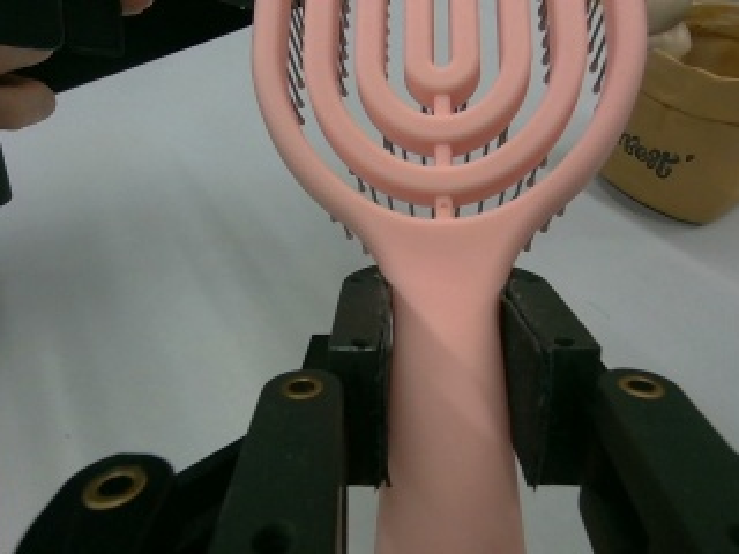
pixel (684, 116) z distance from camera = 20.7 cm
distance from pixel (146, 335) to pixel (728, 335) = 26.2 cm
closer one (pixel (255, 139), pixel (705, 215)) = pixel (705, 215)
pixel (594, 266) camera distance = 23.3 cm
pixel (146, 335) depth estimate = 25.2 cm
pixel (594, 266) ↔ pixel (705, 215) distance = 6.0 cm
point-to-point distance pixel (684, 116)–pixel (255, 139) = 26.5 cm
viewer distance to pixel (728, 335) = 19.8 cm
